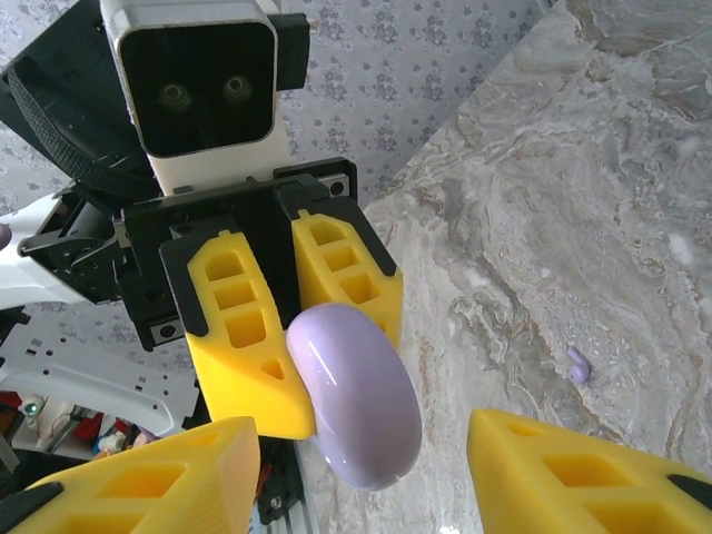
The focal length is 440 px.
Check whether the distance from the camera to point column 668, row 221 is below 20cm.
no
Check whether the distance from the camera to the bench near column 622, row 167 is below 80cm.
yes
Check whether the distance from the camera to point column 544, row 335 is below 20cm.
no
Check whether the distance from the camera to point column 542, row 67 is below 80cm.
yes
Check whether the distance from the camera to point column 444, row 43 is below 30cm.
no
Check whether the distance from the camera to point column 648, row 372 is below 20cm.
no
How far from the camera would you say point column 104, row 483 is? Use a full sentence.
The camera sees point column 104, row 483 at a depth of 6.5cm.
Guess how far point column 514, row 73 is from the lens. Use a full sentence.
The camera sees point column 514, row 73 at a depth of 64.9cm.
